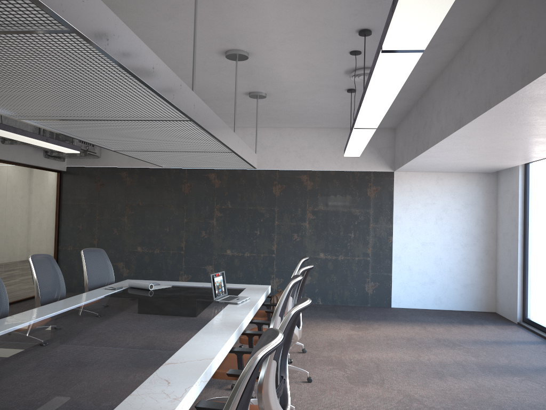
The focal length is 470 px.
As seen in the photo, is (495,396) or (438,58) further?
(438,58)

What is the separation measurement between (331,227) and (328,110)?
2429 millimetres

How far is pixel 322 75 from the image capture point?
573 cm

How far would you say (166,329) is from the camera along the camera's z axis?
360 cm

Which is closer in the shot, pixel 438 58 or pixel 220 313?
pixel 220 313

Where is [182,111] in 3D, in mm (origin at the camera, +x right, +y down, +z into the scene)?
(-594, -611, 3106)

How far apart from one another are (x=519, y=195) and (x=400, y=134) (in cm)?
216

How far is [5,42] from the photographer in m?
1.97

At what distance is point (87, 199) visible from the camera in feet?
31.2

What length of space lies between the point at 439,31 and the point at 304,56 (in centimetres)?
141

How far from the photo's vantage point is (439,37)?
175 inches

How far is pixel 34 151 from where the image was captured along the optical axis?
8.50 meters

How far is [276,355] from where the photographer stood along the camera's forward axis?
2.43 metres

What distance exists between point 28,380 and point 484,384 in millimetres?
4206

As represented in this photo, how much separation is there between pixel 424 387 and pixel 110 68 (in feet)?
13.3

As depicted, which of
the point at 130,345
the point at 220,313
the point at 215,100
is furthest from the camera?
the point at 215,100

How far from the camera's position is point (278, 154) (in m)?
9.13

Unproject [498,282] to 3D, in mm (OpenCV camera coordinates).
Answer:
(4066, 1391, 8534)

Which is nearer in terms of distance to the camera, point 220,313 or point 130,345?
point 130,345

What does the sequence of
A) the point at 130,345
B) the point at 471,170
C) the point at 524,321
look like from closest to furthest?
the point at 130,345 → the point at 524,321 → the point at 471,170

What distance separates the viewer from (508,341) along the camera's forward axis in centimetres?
649

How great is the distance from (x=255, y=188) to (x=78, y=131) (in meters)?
5.25

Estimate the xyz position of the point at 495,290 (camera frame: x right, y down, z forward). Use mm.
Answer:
(4064, 1566, 8654)
